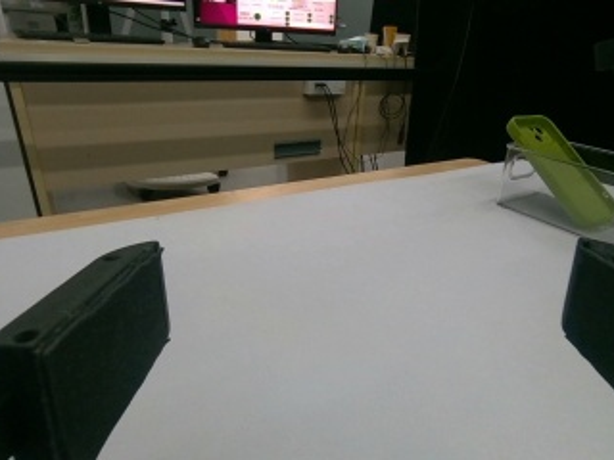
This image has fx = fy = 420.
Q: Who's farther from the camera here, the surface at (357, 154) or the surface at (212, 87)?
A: The surface at (357, 154)
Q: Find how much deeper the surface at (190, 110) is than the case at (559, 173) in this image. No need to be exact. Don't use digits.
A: Ninety-nine centimetres
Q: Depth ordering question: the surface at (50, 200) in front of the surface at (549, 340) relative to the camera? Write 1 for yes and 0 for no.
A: 0
